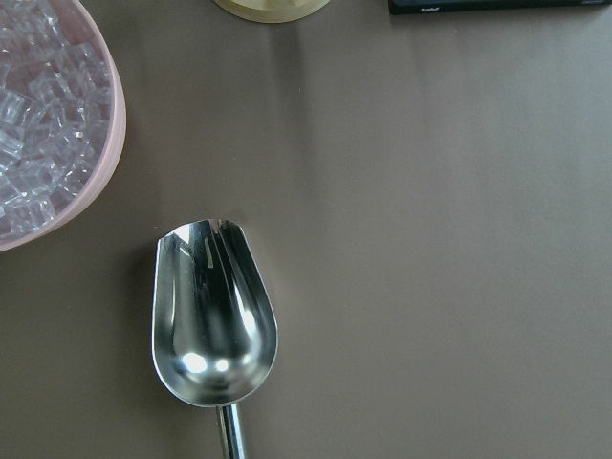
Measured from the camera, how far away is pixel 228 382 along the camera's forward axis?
0.353 metres

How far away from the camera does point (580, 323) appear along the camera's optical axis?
396 mm

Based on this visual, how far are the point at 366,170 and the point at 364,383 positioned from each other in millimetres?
187

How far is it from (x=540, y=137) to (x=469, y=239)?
0.371 ft

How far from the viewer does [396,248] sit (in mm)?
390

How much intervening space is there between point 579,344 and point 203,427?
34.1 cm

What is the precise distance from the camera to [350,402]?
386 millimetres

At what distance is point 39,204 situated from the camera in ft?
1.009

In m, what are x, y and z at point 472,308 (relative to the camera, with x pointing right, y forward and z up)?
(0.147, 0.392, -0.071)

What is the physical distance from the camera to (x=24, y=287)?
0.375m

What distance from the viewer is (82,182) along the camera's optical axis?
312 mm

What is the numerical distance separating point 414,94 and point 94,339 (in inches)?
13.81

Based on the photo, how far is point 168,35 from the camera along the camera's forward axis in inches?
15.13

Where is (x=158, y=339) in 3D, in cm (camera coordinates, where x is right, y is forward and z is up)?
(-11.7, 34.7, -8.8)

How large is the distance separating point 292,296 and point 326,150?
13.2 cm

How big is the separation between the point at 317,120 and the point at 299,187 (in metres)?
0.062

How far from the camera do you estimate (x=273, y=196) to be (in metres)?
0.386

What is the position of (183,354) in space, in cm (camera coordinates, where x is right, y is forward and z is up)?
(-9.9, 35.1, -10.0)
